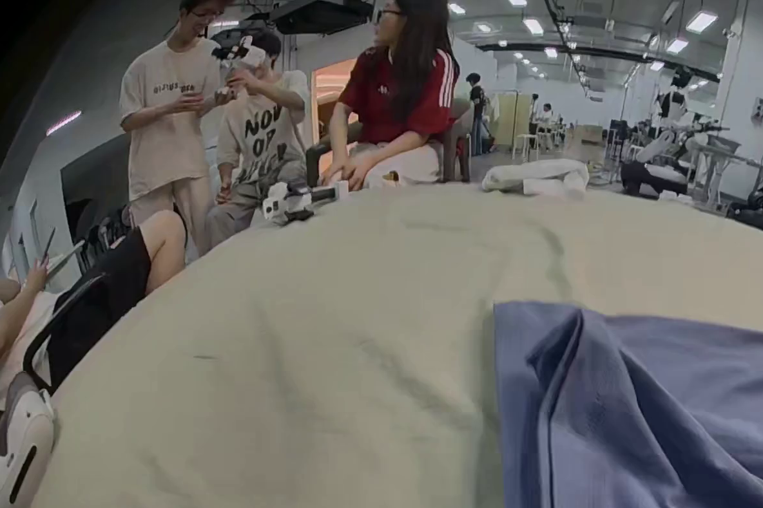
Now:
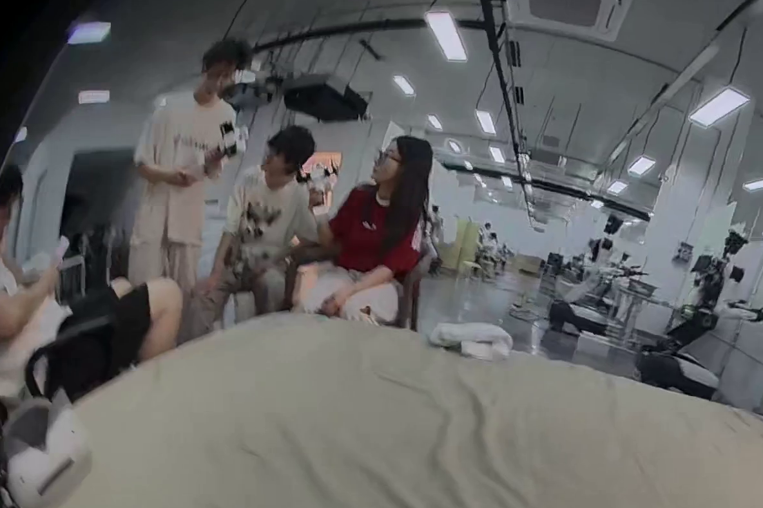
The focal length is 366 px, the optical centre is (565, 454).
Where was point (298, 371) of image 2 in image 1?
[303, 245]
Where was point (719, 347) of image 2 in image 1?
out of view
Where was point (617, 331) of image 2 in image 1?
[699, 193]
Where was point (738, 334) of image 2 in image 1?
out of view
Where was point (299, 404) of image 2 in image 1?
[292, 277]
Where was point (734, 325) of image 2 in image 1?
out of view
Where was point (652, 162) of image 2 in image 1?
[713, 18]
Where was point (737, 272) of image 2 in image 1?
out of view
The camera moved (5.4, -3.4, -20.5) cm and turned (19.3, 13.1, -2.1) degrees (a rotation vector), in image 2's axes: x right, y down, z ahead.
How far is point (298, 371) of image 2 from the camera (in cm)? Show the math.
In image 1: (303, 245)
Lens distortion: too large to triangulate
Depth ≈ 59.2 cm
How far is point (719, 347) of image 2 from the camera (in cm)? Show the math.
In image 1: out of view, so can't triangulate
Depth ≈ 377.5 cm
